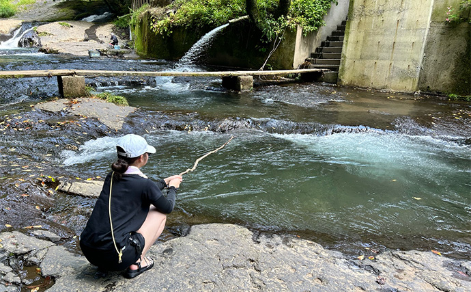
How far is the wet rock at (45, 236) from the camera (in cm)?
302.9
